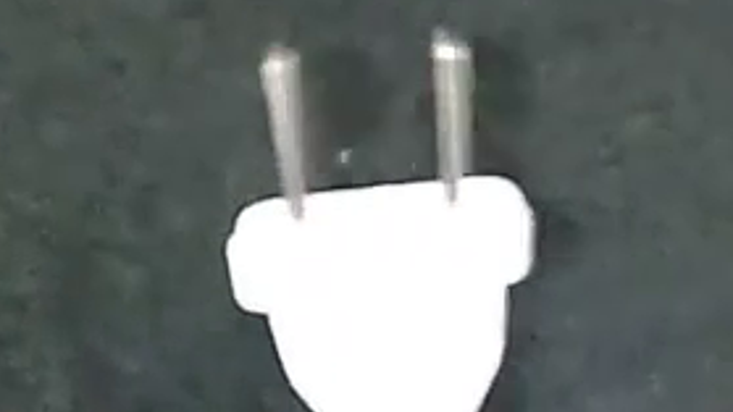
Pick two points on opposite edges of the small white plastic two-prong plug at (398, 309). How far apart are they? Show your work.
Actual span ≈ 2.4 cm
Opposite edges: (231, 277), (505, 330)
Apparent span = √((505 − 231)² + (330 − 277)²) = 279 px
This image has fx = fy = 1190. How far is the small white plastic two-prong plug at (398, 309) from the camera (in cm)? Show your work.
Distance = focal length × actual span ÷ apparent span = 1190 × 2.4 ÷ 279 = 10.2 cm
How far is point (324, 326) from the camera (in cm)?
10.1
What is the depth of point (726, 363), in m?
0.11
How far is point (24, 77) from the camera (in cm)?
10.0
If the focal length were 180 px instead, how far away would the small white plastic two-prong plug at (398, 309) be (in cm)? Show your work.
Distance = focal length × actual span ÷ apparent span = 180 × 2.4 ÷ 279 = 1.5 cm
